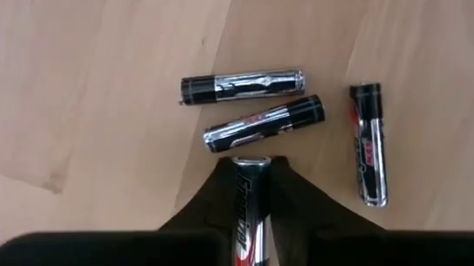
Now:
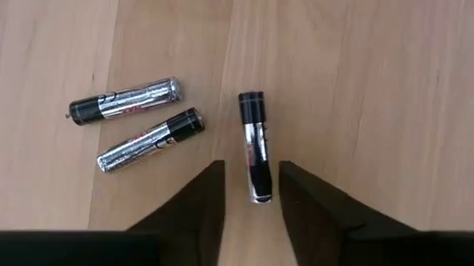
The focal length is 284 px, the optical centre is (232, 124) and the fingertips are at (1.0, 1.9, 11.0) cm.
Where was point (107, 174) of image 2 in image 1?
[212, 152]
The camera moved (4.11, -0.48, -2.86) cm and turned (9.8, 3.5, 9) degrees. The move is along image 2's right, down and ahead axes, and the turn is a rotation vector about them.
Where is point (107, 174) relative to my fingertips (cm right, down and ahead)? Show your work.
Match in image 1: (212, 152)
Lens distortion: small
Corrected for the turn = (212, 152) rotated by (-9.8, -3.5, -9) degrees = (202, 207)
Shift in x = 202 - 107 = 95 px
Pixels from centre = 202 - 232 = -30 px
Depth = (focal length * move right - pixels from centre * move ahead) / shift = (284 * 4.11 - (-30) * (-2.86)) / 95 = (1167.24 - 85.8) / 95 = 1081.44 / 95 = 11.4 cm
Right of the camera = (x - centre x) * depth / focal length = (107 - 232) * 11.4 / 284 = -5.0 cm
Down from the camera = (y - centre y) * depth / focal length = (174 - 124) * 11.4 / 284 = 2.0 cm
From the fingertips = (right, down, depth) - fingertips = (-5.0, 2.0, 11.4) - (1.0, 1.9, 11.0) = (-6.0, 0.1, 0.4) cm
Between the fingers? no
